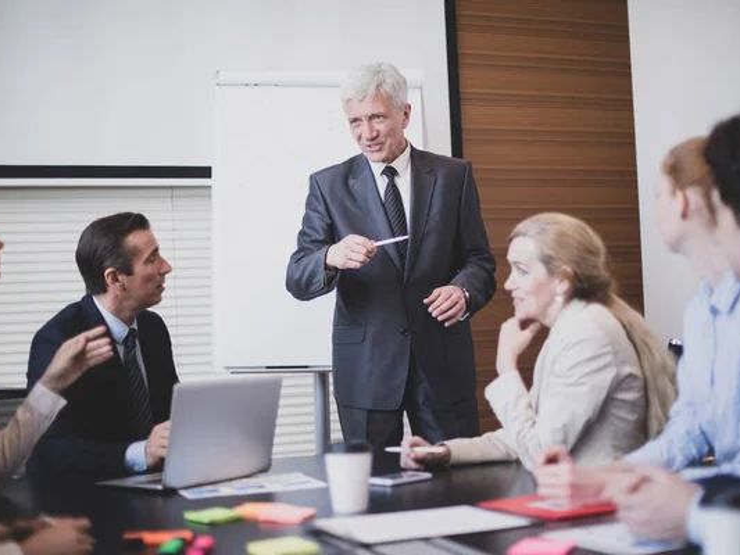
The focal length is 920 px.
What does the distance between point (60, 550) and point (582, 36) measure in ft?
13.1

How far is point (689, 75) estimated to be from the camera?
15.8 feet

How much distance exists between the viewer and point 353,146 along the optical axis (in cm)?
386

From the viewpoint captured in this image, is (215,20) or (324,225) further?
(215,20)

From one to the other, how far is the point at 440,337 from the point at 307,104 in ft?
4.64

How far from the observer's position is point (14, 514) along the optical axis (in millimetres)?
1681

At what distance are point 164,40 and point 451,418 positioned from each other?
2298 mm

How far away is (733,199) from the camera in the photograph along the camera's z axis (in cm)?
140

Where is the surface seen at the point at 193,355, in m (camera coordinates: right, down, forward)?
(-0.81, 0.36, 4.26)

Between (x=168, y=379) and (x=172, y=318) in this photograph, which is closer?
(x=168, y=379)

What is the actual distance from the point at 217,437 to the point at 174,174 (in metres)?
2.41

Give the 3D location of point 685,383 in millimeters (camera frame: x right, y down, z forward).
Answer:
(624, 210, 1824)

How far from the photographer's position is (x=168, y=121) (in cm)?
411

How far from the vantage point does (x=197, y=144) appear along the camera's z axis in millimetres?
4128

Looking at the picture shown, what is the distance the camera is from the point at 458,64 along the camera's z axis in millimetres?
4438

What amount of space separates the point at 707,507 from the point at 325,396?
290cm

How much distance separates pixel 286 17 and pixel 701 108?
2.23m

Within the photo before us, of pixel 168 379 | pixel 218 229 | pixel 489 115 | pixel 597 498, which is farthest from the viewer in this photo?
pixel 489 115

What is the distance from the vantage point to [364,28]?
14.2 ft

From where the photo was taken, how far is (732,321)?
162 centimetres

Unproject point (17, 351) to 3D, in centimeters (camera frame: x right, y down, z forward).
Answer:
(-155, 33, 406)

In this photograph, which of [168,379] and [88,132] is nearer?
[168,379]

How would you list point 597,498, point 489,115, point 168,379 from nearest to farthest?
1. point 597,498
2. point 168,379
3. point 489,115
